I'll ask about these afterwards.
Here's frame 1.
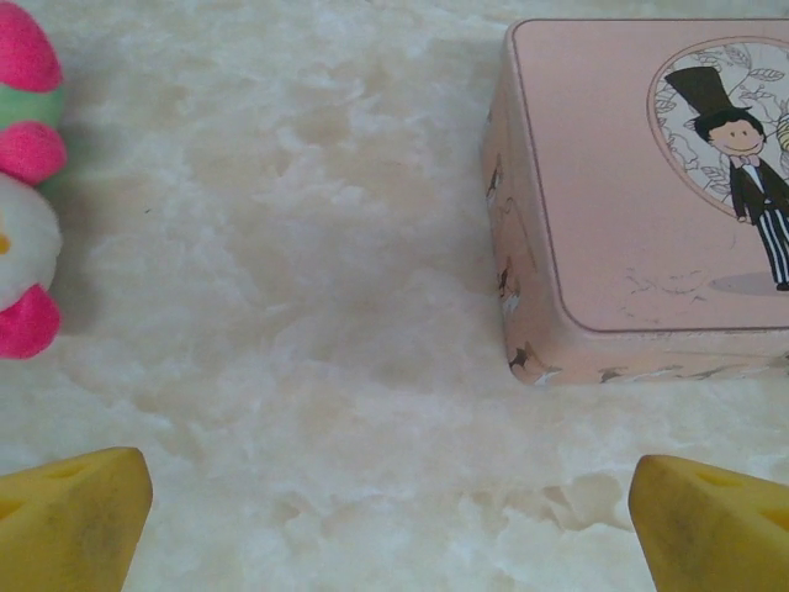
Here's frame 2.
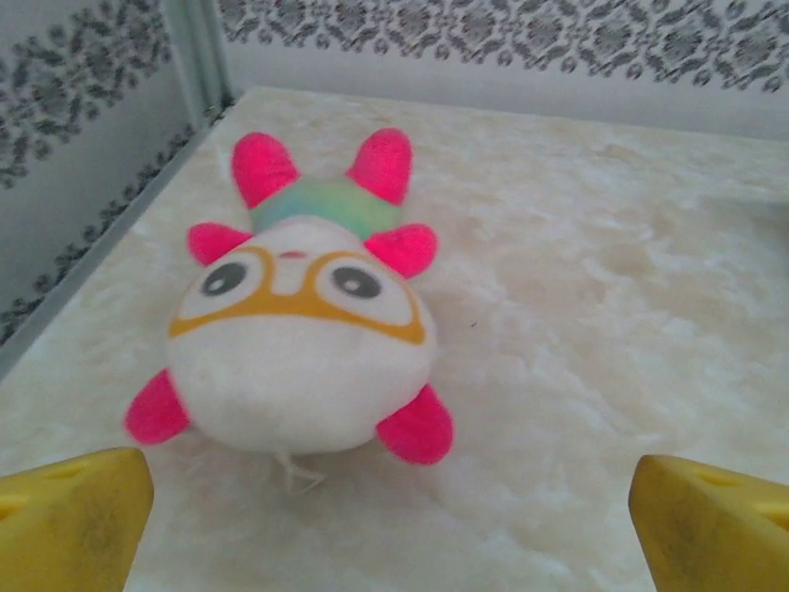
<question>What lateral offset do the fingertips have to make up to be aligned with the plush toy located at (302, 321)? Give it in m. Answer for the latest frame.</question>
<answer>left: 0.034</answer>
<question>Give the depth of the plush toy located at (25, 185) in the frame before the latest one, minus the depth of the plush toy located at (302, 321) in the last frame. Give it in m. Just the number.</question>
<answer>0.066</answer>
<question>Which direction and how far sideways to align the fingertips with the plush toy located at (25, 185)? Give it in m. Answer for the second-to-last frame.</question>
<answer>left: 0.194</answer>
